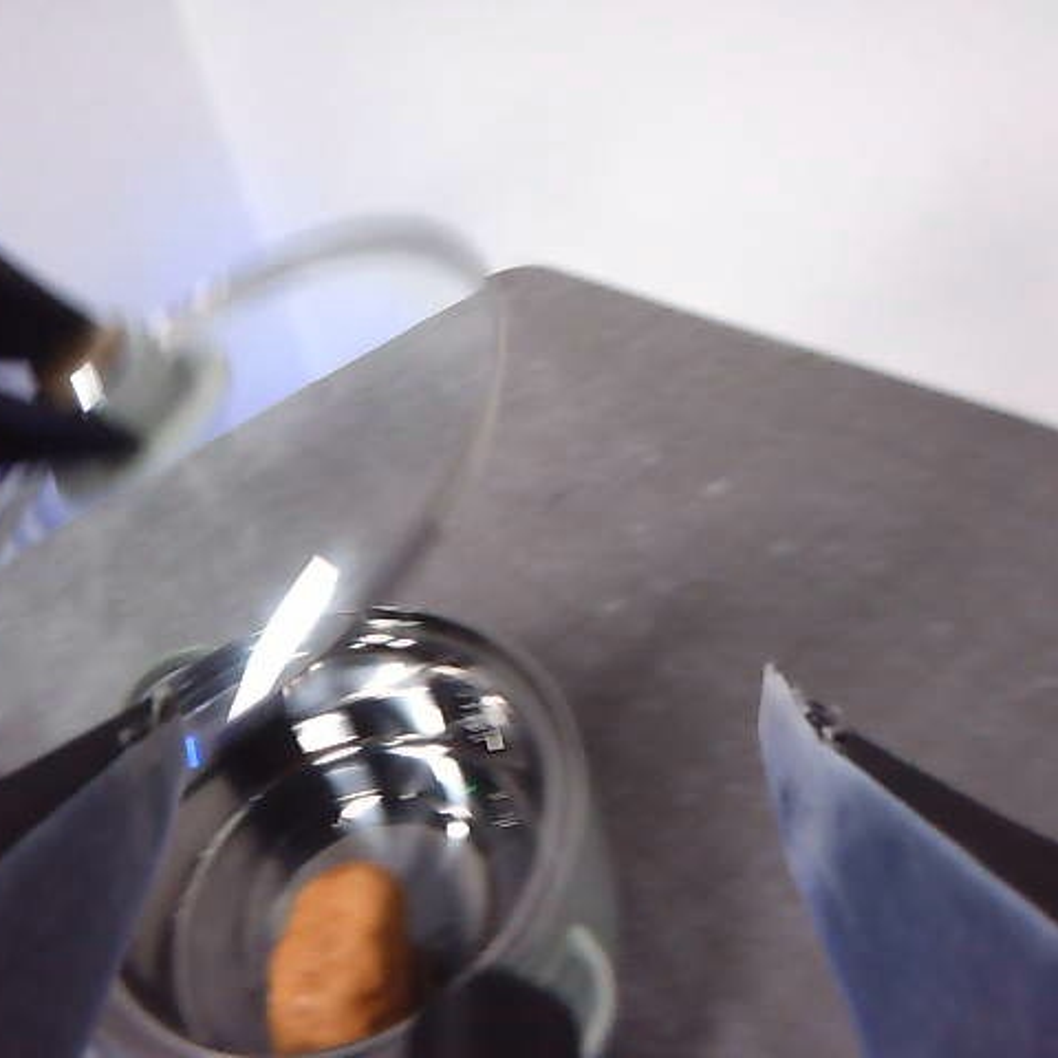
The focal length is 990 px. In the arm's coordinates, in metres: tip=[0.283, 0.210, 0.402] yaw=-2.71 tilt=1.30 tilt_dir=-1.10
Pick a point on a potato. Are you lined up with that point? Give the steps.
Potato: pixel (340, 955)
Going straight down, the gripper lands at: (523, 1000)
Offset right in the image ≈ -0.090 m
Offset up in the image ≈ 0.133 m
Image right, in the arm's axes = (cos(yaw), sin(yaw)) = (cos(-2.71), sin(-2.71)) = (-0.908, -0.418)
Image up, in the arm's axes = (-sin(yaw), cos(yaw)) = (0.418, -0.908)
Move = offset right * image right + offset up * image up = -0.090 * (-0.908, -0.418) + 0.133 * (0.418, -0.908) = (0.137, -0.083) m
Target = tip + move = (0.283, 0.210) + (0.137, -0.083) = (0.420, 0.127) m
Distance to move = sqrt(0.137^2 + (-0.083)^2) = 0.160 m
Lined up (within 0.02 m)? 0.160 >= 0.02, so no
